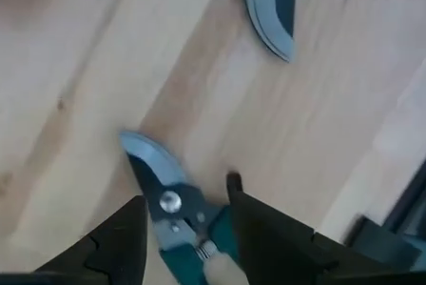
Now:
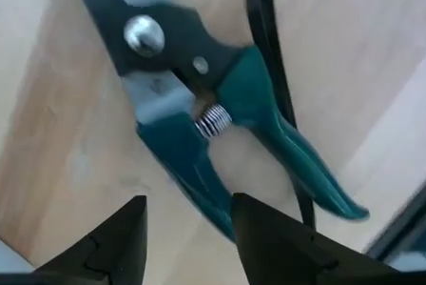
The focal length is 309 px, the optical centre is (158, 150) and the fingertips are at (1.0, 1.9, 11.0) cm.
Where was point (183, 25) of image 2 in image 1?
[191, 195]
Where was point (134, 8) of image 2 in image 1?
[166, 186]
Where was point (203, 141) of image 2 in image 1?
[200, 261]
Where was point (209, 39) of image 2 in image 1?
[206, 202]
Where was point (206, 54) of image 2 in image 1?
[204, 211]
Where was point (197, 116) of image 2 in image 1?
[197, 246]
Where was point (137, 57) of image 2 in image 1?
[164, 212]
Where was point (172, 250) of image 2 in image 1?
out of view
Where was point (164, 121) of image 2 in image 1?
[177, 249]
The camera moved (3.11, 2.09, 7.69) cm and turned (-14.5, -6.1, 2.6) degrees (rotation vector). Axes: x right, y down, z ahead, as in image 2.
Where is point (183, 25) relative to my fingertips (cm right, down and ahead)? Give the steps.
Match in image 1: (191, 195)
Lens distortion: small
With the camera's turn undone = (191, 195) rotated by (14.5, 6.1, -2.6) degrees = (225, 114)
Disparity in y = 114 − 25 = 89 px
Pixels from centre = 114 − 150 = -36 px
Depth = (focal length × move down − pixels from centre × move ahead) / disparity = (309 × 2.09 − (-36) × 7.69) / 89 = (645.81 − (-276.84)) / 89 = 922.65 / 89 = 10.4 cm
Right of the camera = (x − centre x) × depth / focal length = (183 − 158) × 10.4 / 309 = 0.8 cm
Down from the camera = (y − centre y) × depth / focal length = (25 − 150) × 10.4 / 309 = -4.2 cm
Offset = (right, down, depth) − fingertips = (0.8, -4.2, 10.4) − (1.0, 1.9, 11.0) = (-0.2, -6.1, -0.6) cm
Between the fingers? no
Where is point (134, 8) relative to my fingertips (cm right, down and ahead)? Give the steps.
Match in image 1: (166, 186)
Lens distortion: small
With the camera's turn undone = (166, 186) rotated by (14.5, 6.1, -2.6) degrees = (199, 106)
Disparity in y = 106 − 8 = 98 px
Pixels from centre = 106 − 150 = -44 px
Depth = (focal length × move down − pixels from centre × move ahead) / disparity = (309 × 2.09 − (-44) × 7.69) / 98 = (645.81 − (-338.36)) / 98 = 984.17 / 98 = 10.0 cm
Right of the camera = (x − centre x) × depth / focal length = (134 − 158) × 10.0 / 309 = -0.8 cm
Down from the camera = (y − centre y) × depth / focal length = (8 − 150) × 10.0 / 309 = -4.6 cm
Offset = (right, down, depth) − fingertips = (-0.8, -4.6, 10.0) − (1.0, 1.9, 11.0) = (-1.8, -6.5, -1.0) cm
Between the fingers? no
